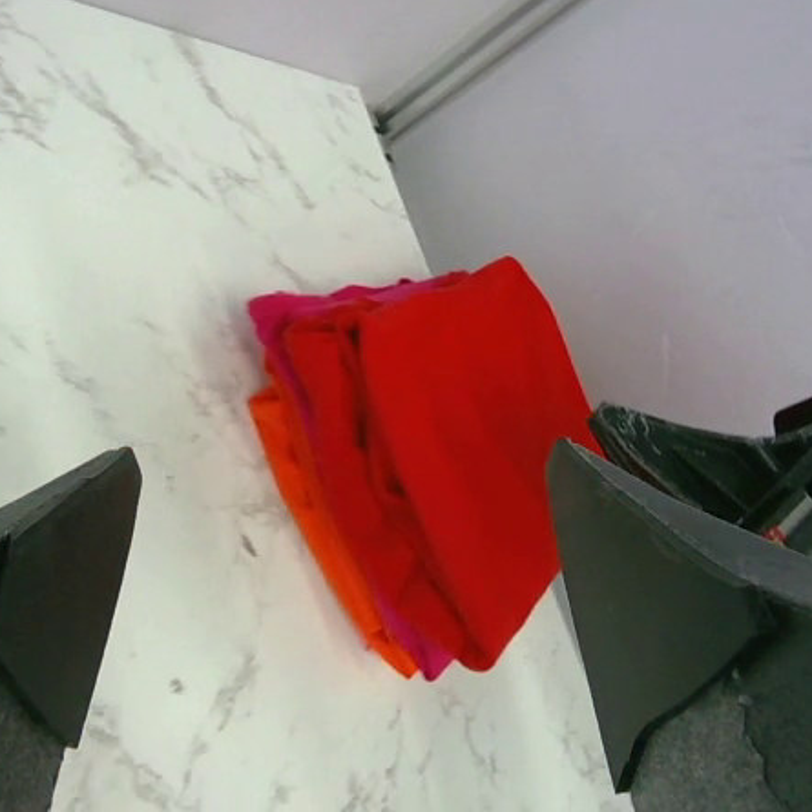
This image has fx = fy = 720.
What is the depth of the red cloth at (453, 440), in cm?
40.2
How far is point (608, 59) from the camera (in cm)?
57.1
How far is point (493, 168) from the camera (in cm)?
64.6
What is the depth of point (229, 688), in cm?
34.5
